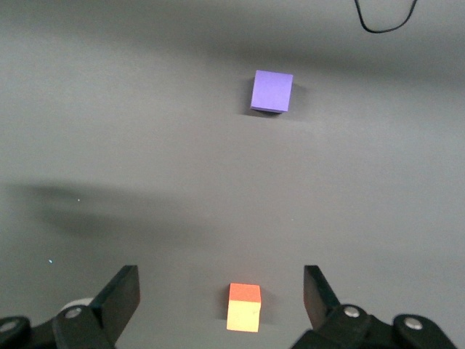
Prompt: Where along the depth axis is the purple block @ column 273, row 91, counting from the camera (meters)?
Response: 0.467 m.

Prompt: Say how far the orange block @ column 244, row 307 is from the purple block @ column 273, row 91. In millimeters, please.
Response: 392 mm.

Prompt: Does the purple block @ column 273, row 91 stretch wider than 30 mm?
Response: Yes.

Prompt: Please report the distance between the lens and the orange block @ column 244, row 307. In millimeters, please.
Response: 522 mm.

